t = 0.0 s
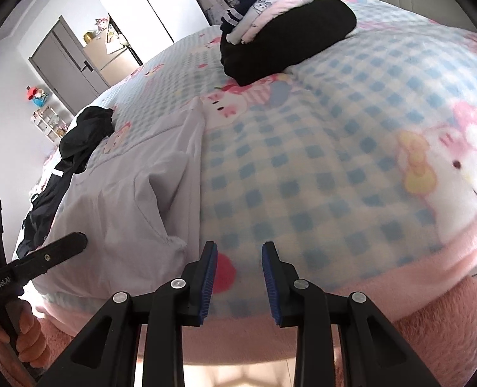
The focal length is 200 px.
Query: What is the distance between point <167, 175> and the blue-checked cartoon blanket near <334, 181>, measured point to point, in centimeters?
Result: 14.2 cm
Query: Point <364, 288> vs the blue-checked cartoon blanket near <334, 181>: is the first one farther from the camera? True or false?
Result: false
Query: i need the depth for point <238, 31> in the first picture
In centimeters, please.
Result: 26.9 cm
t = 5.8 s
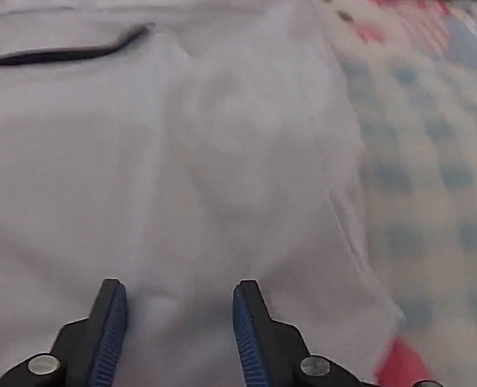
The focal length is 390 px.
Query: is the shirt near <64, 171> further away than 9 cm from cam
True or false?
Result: true
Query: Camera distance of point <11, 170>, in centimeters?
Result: 14.5 cm
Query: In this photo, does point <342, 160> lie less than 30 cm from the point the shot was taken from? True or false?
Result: true
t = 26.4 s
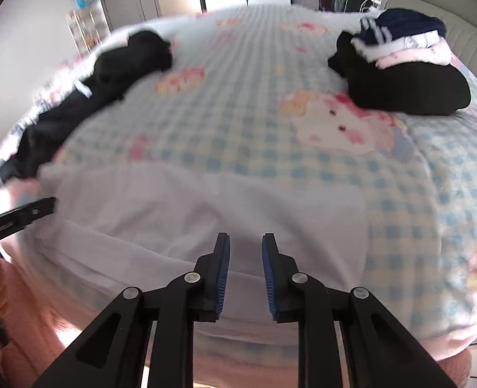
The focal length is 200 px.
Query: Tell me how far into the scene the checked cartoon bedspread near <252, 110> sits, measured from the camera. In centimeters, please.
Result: 26.5 cm
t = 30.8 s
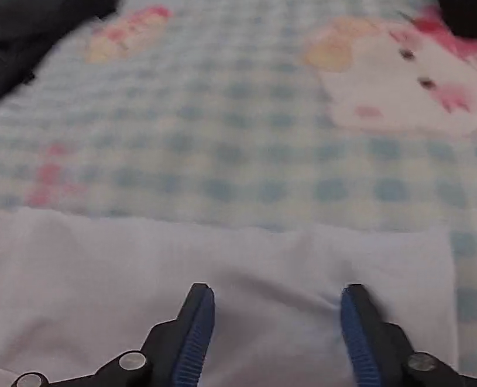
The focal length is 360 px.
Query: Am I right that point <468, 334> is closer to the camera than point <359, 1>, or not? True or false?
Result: true
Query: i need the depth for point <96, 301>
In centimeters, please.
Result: 14.2 cm
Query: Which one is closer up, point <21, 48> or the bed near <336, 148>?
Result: the bed near <336, 148>
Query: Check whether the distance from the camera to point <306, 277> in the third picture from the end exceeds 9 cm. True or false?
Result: true
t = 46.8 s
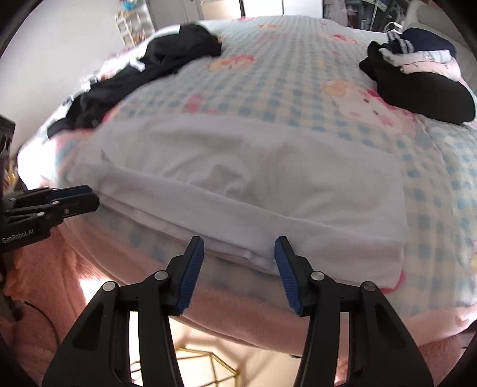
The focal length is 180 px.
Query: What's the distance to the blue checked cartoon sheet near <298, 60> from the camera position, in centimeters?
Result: 31.4 cm
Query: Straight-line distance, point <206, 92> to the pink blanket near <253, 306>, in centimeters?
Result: 28.8 cm
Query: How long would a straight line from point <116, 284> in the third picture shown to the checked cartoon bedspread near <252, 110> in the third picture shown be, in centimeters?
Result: 26.1 cm
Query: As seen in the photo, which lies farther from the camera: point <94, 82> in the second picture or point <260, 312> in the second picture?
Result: point <94, 82> in the second picture
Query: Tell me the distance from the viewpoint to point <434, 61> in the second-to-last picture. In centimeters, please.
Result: 22.1 cm
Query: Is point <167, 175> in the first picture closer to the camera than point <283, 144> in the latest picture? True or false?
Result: false
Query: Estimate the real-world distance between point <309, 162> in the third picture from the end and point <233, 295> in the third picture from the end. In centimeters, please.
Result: 15.3 cm
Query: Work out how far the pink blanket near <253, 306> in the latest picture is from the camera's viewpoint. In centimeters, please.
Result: 11.7 cm
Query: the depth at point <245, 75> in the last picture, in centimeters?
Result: 27.8 cm
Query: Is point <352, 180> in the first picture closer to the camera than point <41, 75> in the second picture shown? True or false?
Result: true
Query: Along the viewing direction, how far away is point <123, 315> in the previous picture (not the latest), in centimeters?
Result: 13.6 cm
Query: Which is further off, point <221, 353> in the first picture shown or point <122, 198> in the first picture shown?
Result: point <122, 198> in the first picture shown
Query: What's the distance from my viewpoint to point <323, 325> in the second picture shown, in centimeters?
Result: 11.2 cm
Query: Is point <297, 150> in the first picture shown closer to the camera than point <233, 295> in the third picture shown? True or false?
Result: false
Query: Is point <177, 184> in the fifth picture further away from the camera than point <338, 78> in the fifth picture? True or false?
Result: false
